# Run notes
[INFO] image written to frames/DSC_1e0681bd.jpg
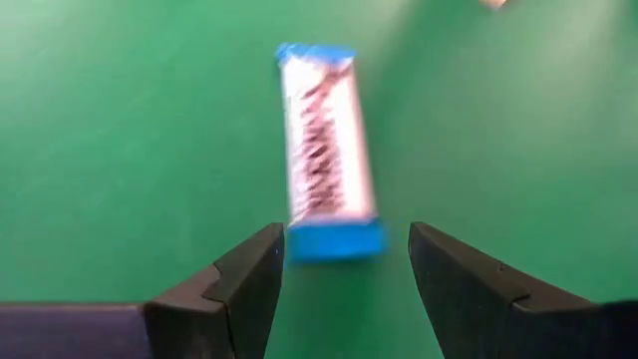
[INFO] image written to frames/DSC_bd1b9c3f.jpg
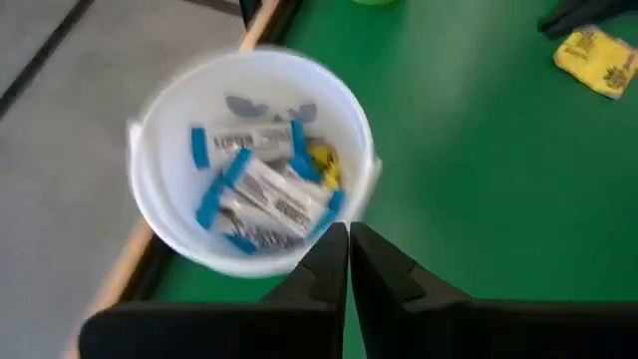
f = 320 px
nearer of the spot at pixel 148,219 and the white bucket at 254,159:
The spot at pixel 148,219
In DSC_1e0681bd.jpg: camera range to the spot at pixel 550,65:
19.1 cm
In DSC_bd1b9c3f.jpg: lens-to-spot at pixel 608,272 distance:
28.3 cm
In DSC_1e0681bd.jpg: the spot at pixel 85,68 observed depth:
12.5 cm
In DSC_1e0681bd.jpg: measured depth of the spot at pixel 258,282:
7.6 cm
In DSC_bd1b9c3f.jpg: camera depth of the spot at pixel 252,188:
24.6 cm
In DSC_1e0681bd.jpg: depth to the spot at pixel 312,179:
12.6 cm
